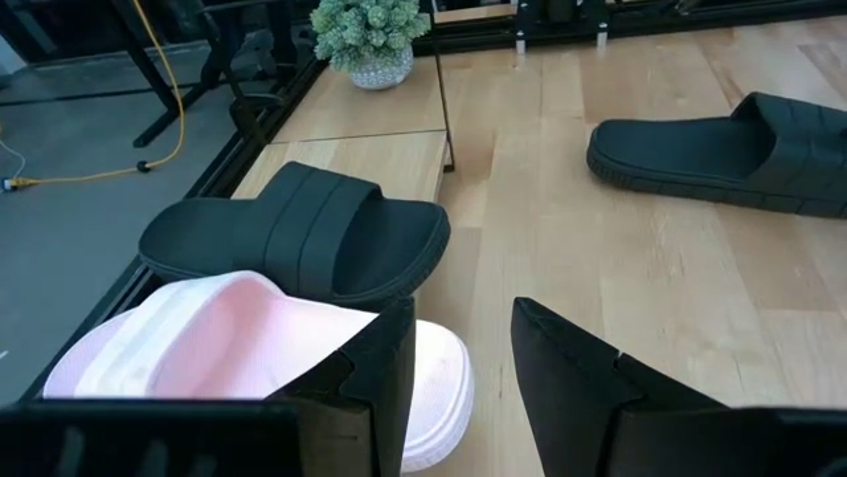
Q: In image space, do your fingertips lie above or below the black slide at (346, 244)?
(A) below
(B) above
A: (A)
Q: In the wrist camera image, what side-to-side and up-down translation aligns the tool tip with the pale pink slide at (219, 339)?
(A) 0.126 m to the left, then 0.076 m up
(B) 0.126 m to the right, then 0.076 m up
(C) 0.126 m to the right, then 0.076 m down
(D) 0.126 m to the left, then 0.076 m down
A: (D)
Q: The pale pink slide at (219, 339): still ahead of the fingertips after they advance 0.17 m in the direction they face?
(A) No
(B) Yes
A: (A)
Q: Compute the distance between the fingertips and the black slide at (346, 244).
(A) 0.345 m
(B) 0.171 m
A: (B)
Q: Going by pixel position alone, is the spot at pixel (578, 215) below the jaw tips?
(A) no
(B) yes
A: (A)
